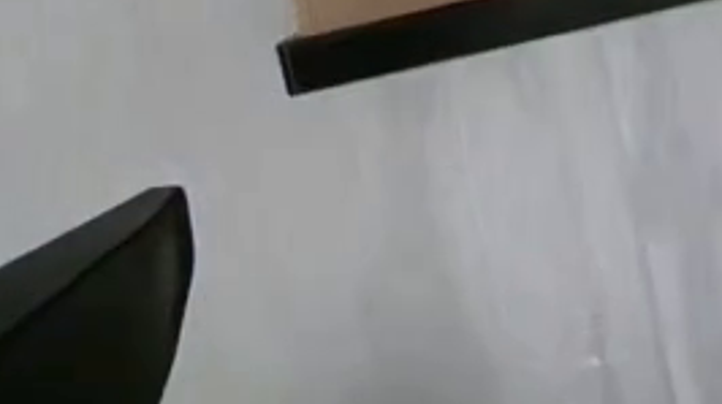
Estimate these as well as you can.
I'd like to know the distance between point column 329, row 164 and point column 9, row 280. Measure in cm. 29.5cm
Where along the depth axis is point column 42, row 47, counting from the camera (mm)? 368mm
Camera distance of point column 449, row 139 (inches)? 14.5in
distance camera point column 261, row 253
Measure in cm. 38.5cm
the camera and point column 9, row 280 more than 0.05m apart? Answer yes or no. yes
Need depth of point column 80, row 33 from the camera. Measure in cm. 36.6cm
